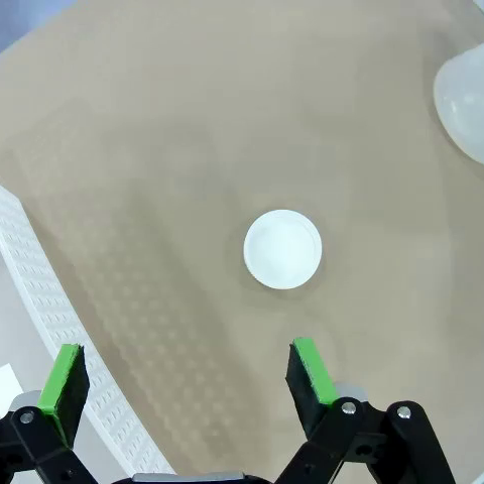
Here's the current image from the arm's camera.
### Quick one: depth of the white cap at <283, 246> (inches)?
The camera is 9.5in from the white cap at <283, 246>.

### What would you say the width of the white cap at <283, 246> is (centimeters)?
I'd say 5.3cm.

